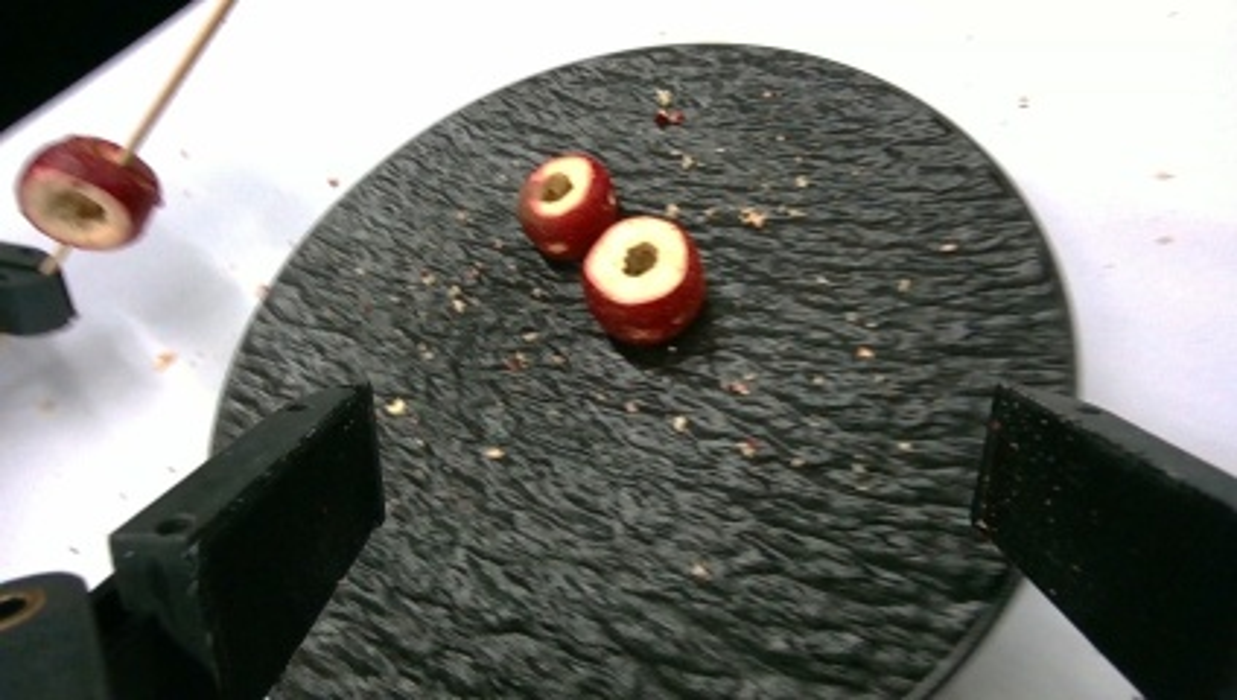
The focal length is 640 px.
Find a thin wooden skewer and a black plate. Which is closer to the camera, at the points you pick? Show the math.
Thin wooden skewer: at (53, 261), depth ≈ 19.7 cm
Black plate: at (739, 558), depth ≈ 12.7 cm
Depths: 12.7 < 19.7
Closer to the camera: black plate
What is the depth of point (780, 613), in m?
0.116
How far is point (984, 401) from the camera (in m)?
0.125
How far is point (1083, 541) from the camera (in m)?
0.072
